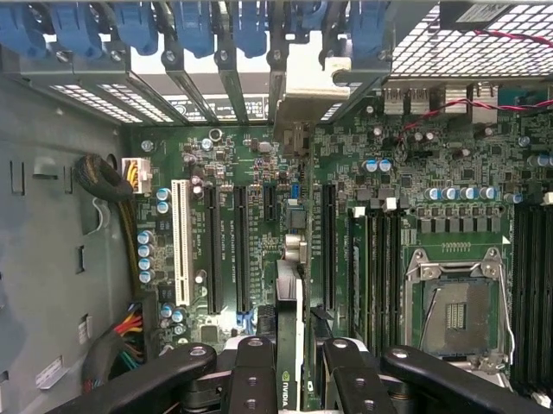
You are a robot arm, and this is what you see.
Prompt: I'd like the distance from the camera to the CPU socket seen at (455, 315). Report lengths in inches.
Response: 9.9

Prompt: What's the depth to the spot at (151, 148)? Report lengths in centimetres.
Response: 23.7

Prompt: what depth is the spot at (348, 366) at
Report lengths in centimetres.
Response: 9.2

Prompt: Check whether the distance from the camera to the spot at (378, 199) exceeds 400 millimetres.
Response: No.

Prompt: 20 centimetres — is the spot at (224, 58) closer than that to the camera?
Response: Yes.

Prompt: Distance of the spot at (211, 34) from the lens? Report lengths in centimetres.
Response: 12.0

